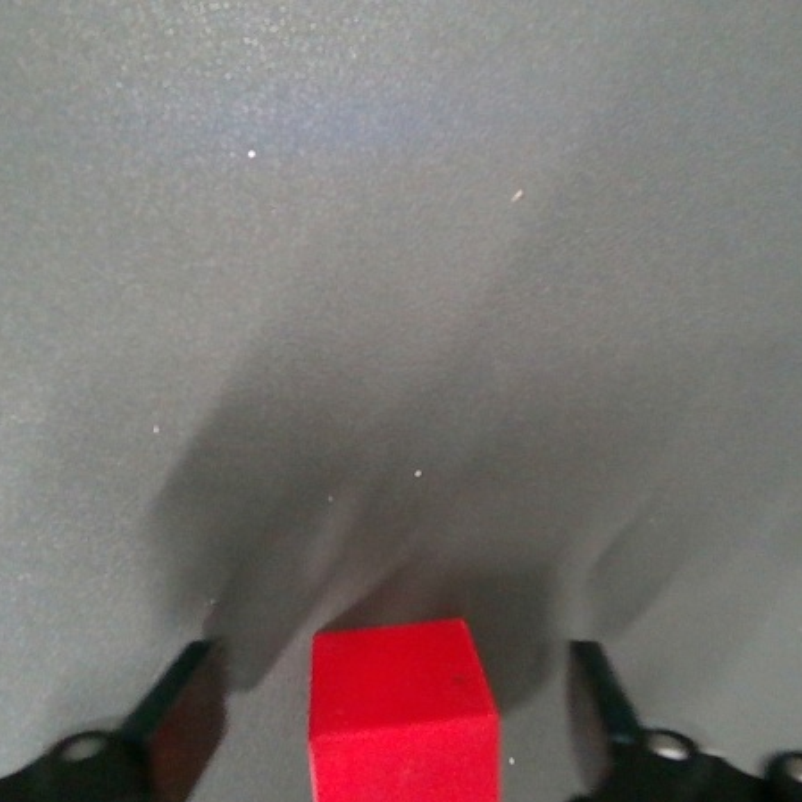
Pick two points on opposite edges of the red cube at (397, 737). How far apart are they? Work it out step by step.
Real size ~ 3.4 cm
Opposite edges: (309, 737), (499, 737)
Size in the image = 499 - 309 = 190 px
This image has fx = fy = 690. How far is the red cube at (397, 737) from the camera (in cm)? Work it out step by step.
Distance = focal length * real size / size in the image = 690 * 3.4 / 190 = 12.3 cm
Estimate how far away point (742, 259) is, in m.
0.146
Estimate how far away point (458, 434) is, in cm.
14.7
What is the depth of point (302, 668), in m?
0.156
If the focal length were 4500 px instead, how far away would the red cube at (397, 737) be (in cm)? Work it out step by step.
Distance = focal length * real size / size in the image = 4500 * 3.4 / 190 = 80.5 cm
